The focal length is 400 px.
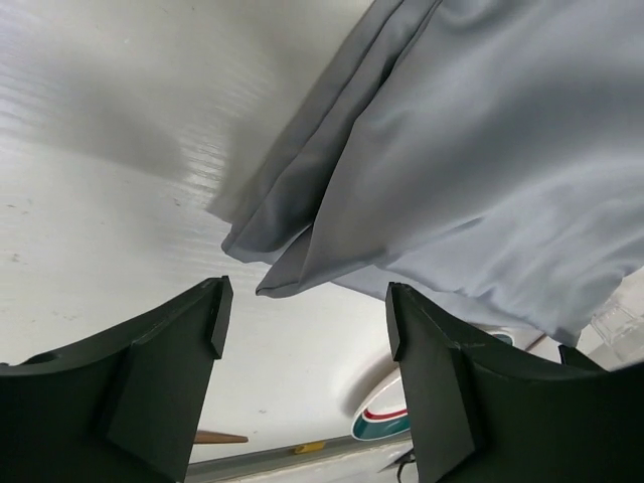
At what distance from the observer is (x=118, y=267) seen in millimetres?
175

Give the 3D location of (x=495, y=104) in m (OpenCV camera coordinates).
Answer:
(0.087, -0.071, 0.197)

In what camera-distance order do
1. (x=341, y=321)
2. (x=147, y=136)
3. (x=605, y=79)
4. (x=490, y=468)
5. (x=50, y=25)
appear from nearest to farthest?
(x=490, y=468)
(x=50, y=25)
(x=147, y=136)
(x=605, y=79)
(x=341, y=321)

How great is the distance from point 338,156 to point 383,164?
2.4cm

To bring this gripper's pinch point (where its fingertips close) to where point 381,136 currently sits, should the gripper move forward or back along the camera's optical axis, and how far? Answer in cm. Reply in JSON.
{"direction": "forward", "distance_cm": 3.2}

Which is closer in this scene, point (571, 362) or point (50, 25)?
point (50, 25)

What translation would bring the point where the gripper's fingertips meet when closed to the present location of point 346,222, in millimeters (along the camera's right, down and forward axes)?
(18, -28, 46)

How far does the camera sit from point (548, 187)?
0.264m

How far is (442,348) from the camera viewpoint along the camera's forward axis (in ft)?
0.286

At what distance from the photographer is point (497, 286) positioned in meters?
0.315

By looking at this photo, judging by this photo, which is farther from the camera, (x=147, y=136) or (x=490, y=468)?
(x=147, y=136)

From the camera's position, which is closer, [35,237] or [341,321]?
[35,237]

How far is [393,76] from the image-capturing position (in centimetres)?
16.5

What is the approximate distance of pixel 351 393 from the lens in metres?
0.395

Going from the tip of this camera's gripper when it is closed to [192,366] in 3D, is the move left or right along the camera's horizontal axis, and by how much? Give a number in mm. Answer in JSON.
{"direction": "left", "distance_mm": 32}

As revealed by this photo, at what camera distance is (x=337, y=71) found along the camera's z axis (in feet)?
0.505

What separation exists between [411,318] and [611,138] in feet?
0.762

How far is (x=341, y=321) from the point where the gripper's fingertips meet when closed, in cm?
14.4

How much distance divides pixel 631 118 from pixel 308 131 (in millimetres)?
225

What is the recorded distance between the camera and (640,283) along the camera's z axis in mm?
549

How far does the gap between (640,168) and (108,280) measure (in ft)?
1.210

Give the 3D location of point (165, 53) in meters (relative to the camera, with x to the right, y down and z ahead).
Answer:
(-0.050, -0.061, 0.126)

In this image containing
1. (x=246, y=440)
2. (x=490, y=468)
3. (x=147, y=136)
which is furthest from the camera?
(x=246, y=440)

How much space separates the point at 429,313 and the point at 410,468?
77.0 cm

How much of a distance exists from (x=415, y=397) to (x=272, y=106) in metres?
0.115

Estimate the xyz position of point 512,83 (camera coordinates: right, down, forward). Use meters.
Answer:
(0.094, -0.080, 0.193)

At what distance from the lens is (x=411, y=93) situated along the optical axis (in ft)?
0.569
